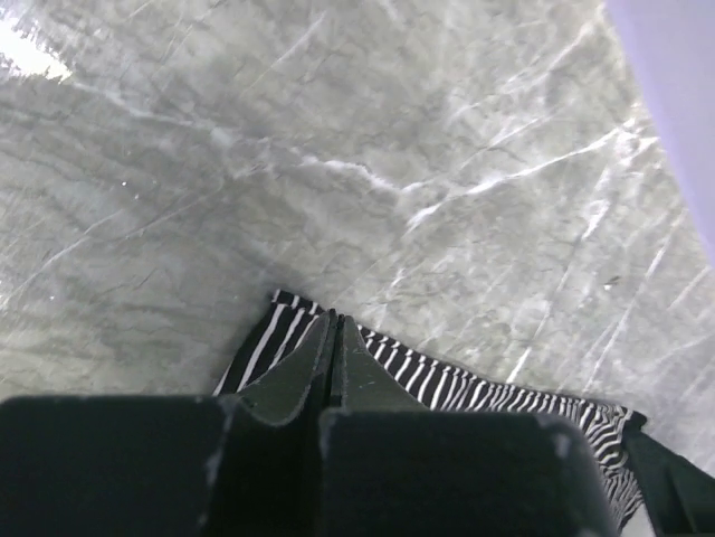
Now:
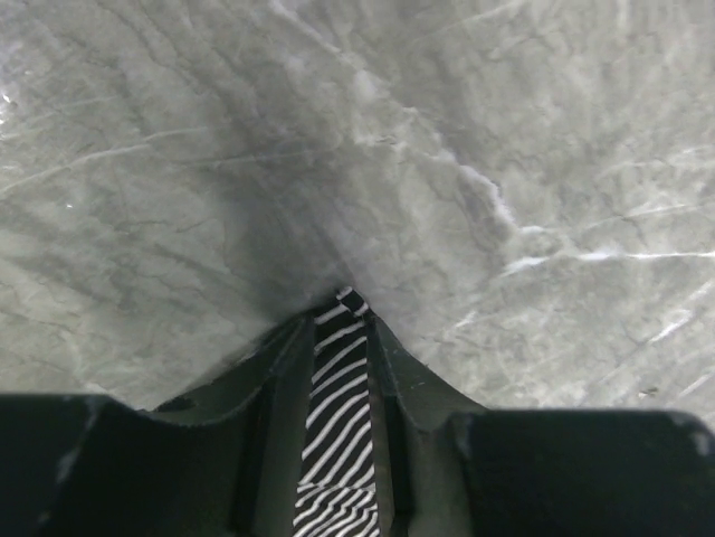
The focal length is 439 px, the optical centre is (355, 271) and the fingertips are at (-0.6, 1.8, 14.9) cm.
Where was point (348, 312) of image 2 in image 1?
[287, 307]
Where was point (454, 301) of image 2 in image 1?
[378, 266]
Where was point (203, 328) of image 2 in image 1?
[185, 355]
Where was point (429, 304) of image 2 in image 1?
[358, 275]
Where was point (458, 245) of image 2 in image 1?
[357, 221]
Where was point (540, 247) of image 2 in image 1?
[429, 198]
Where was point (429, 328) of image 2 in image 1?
[369, 294]
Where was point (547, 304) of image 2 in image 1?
[464, 240]
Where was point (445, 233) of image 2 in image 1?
[340, 216]
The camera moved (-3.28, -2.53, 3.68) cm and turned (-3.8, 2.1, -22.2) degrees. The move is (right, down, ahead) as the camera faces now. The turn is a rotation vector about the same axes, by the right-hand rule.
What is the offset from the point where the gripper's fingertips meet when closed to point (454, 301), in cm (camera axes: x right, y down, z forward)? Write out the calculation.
Match in image 1: (378, 266)
Lens distortion: small
With the camera's turn undone = (378, 266) rotated by (3.8, -2.1, 22.2) degrees = (368, 244)
Disparity in x = 368 - 454 = -86 px
Pixels from centre = 368 - 355 = 13 px
Depth = (focal length * move right - pixels from centre * move ahead) / disparity = (439 * (-3.28) - 13 * 3.68) / (-86) = (-1439.92 - 47.84) / (-86) = -1487.76 / (-86) = 17.3 cm
Right of the camera = (x - centre x) * depth / focal length = (454 - 355) * 17.3 / 439 = 3.9 cm
Down from the camera = (y - centre y) * depth / focal length = (301 - 271) * 17.3 / 439 = 1.2 cm
Offset = (right, down, depth) - fingertips = (3.9, 1.2, 17.3) - (-0.6, 1.8, 14.9) = (4.5, -0.6, 2.4) cm
Would closing now pinch that exact spot? no
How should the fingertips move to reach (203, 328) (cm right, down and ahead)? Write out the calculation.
Match in image 1: (185, 355)
Lens distortion: small
With the camera's turn undone = (185, 355) rotated by (3.8, -2.1, 22.2) degrees = (154, 253)
Disparity in y = 253 - 328 = -75 px
Pixels from centre = 253 - 271 = -18 px
Depth = (focal length * move down - pixels from centre * move ahead) / disparity = (439 * (-2.53) - (-18) * 3.68) / (-75) = (-1110.67 - (-66.24)) / (-75) = -1044.43 / (-75) = 13.9 cm
Right of the camera = (x - centre x) * depth / focal length = (203 - 355) * 13.9 / 439 = -4.8 cm
Down from the camera = (y - centre y) * depth / focal length = (328 - 271) * 13.9 / 439 = 1.8 cm
Offset = (right, down, depth) - fingertips = (-4.8, 1.8, 13.9) - (-0.6, 1.8, 14.9) = (-4.2, 0.0, -1.0) cm
Would closing now pinch that exact spot? maybe
